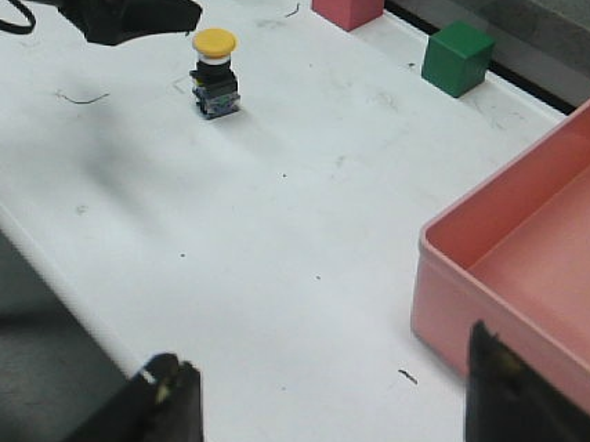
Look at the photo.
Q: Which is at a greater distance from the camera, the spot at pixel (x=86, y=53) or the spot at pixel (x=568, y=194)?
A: the spot at pixel (x=86, y=53)
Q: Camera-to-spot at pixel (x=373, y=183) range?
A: approximately 59.9 centimetres
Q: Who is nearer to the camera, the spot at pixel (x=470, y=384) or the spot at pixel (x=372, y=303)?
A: the spot at pixel (x=470, y=384)
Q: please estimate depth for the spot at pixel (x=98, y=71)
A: approximately 67.3 centimetres
